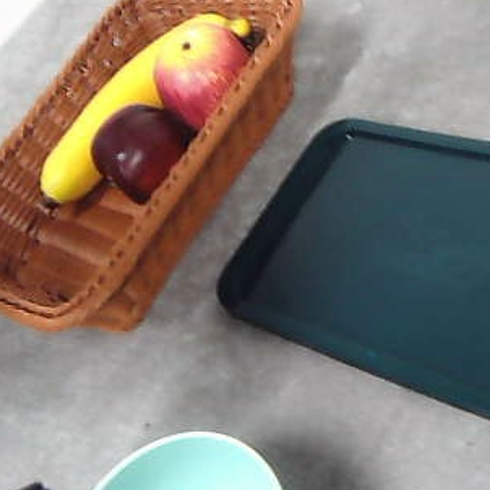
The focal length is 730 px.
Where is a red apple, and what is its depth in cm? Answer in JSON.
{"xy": [203, 59], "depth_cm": 49.4}
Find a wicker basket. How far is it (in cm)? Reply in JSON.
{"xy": [106, 270], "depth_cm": 43.7}
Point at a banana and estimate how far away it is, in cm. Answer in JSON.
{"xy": [70, 176], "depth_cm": 53.2}
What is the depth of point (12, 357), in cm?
52.5
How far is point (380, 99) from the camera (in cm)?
51.7
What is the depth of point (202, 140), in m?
0.47
